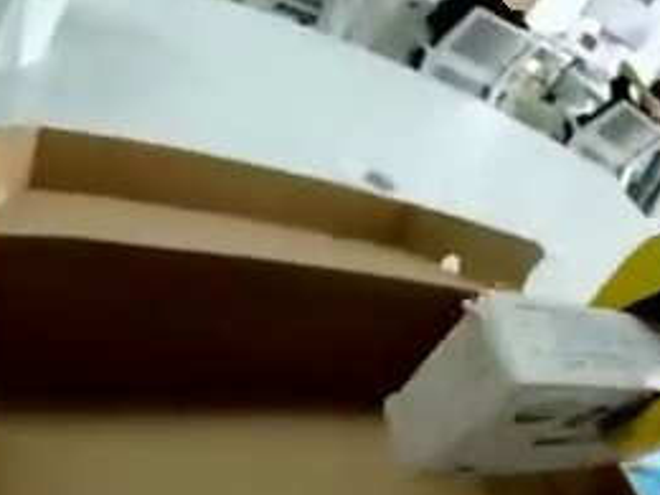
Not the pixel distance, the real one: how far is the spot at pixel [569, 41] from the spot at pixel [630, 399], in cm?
Roughly 406.0 centimetres.
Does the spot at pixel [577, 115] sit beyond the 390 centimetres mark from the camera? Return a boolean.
False
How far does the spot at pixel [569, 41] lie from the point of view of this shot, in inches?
It's 138.3 inches away.
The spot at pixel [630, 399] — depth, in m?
Approximately 0.126 metres.
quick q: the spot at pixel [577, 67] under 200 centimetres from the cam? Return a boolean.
False
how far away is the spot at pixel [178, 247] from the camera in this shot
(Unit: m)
Approximately 0.229 metres.
